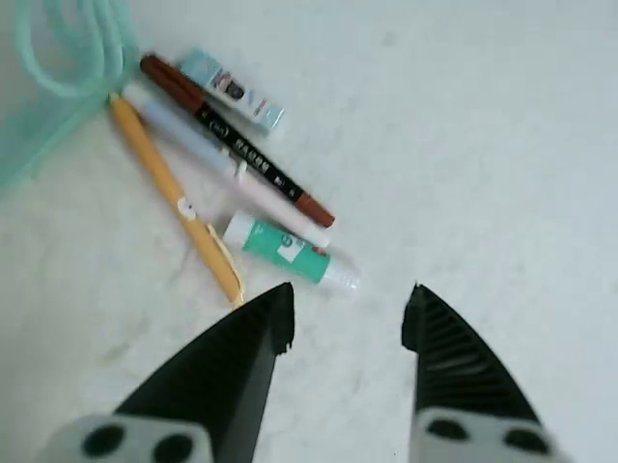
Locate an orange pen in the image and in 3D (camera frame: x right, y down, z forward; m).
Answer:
[175, 198], at (-0.081, -0.019, 0.245)

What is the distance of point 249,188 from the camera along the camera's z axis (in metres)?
0.258

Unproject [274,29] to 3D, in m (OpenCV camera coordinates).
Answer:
(-0.027, -0.123, 0.266)

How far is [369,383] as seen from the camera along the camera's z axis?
10.54 inches

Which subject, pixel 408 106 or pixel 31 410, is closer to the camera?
pixel 31 410

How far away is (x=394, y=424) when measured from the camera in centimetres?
26.9

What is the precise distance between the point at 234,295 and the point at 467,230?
157 millimetres

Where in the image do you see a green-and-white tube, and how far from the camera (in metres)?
(291, 253), 0.248 metres

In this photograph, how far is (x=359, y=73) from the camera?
0.909ft

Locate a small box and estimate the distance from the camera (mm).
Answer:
(233, 87), 255 mm

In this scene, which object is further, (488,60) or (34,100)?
(488,60)

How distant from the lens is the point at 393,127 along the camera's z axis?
0.281 meters

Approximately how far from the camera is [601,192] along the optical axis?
31.2 centimetres

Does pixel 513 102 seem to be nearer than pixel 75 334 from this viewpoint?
No

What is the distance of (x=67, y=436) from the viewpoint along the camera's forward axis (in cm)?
7.5

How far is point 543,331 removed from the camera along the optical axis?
295 mm

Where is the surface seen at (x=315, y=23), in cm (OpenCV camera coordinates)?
(-0.2, -13.0, 27.2)

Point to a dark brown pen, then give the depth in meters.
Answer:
(233, 145), 0.255 meters

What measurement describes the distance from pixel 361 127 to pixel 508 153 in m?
0.105

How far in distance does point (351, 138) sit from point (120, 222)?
0.145m

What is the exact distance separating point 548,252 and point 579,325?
5.5cm
